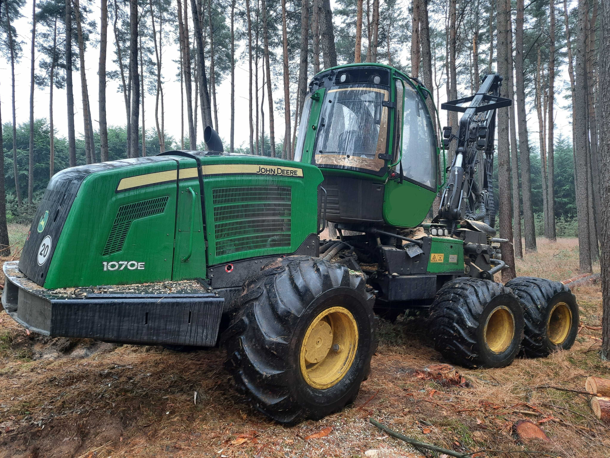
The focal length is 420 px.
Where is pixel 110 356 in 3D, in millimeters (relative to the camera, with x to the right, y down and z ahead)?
(-2047, 1338, 4410)

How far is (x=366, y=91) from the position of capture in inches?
185

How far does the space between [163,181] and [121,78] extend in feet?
90.2

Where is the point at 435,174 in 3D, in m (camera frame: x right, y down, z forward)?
(1.63, -0.69, 5.24)

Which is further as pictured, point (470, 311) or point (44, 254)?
point (470, 311)

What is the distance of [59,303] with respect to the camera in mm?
2367

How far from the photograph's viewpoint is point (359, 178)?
464 cm

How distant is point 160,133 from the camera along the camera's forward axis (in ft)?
91.2

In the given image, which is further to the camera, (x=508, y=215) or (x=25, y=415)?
(x=508, y=215)

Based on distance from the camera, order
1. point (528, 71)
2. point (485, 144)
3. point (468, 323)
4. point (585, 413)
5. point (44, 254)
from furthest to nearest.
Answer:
point (528, 71) → point (485, 144) → point (468, 323) → point (585, 413) → point (44, 254)

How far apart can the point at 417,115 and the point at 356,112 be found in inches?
31.5

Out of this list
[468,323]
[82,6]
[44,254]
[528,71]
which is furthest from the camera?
[528,71]

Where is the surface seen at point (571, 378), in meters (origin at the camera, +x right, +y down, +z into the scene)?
(2.66, 1.49, 4.20)

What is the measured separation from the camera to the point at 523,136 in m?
17.8

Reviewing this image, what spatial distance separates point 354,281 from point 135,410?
1902mm

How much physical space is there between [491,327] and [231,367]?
3.35 metres

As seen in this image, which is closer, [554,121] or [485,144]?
[485,144]

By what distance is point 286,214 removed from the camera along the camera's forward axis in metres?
3.68

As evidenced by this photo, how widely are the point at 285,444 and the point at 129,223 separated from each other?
1.75m

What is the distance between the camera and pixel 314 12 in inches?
516

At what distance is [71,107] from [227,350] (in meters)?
23.0

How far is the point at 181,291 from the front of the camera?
2.85 metres

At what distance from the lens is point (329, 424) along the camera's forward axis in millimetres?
2943
